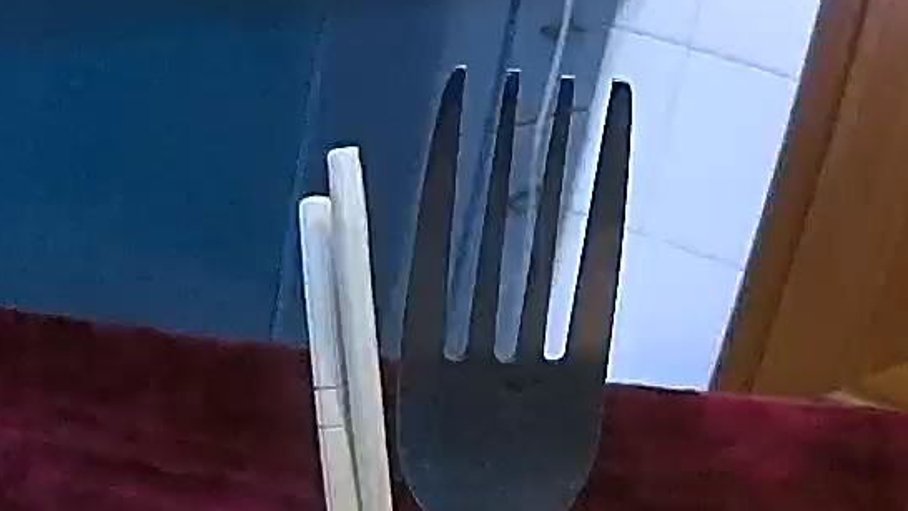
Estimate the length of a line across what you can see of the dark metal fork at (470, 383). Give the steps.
True span ≈ 2.4 cm
Edge pixels: (398, 375), (601, 400)
Apparent span = √((601 − 398)² + (400 − 375)²) = 205 px
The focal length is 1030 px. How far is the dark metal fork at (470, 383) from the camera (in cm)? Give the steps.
Distance from the camera = focal length × true span ÷ apparent span = 1030 × 2.4 ÷ 205 = 12.1 cm
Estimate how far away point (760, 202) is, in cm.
147.5
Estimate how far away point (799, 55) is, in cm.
138.8
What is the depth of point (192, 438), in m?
0.354
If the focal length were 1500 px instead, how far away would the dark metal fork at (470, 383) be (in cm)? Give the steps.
Distance from the camera = focal length × true span ÷ apparent span = 1500 × 2.4 ÷ 205 = 17.6 cm
